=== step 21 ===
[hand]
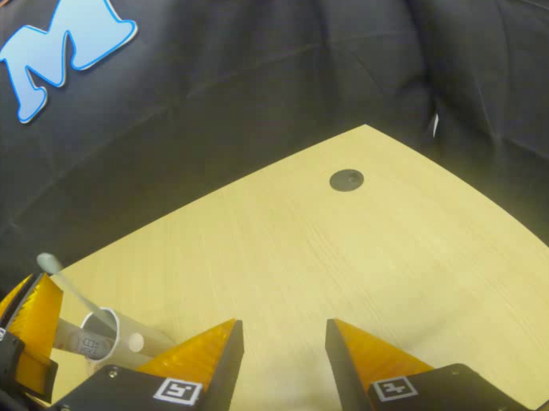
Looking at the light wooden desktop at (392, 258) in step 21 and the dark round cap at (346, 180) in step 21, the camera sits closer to the light wooden desktop.
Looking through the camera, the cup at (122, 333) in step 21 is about 7.4 inches away.
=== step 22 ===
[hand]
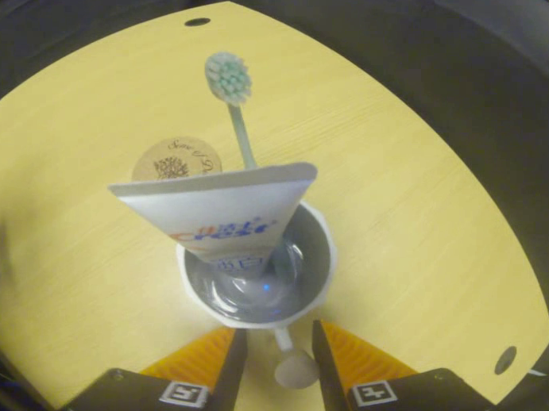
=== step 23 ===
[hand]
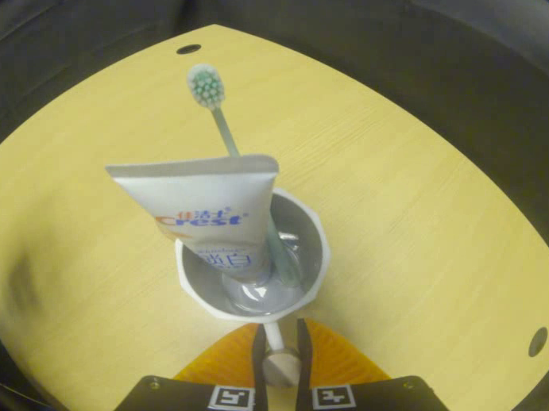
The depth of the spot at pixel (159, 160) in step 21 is 19.0 inches.
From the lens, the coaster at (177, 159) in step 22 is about 10.0 inches away.
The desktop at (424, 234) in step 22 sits 9.9 inches from the camera.
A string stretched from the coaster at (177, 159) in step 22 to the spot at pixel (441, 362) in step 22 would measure 15.3 inches.
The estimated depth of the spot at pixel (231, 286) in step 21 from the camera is 12.4 inches.
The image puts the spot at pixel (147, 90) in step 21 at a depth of 15.3 inches.
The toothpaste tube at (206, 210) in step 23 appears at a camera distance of 2.8 inches.
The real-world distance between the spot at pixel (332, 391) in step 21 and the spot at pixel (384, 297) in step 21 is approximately 5.0 inches.
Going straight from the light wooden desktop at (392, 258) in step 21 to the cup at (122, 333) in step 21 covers 12.3 inches.
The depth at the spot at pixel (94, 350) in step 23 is 7.0 inches.
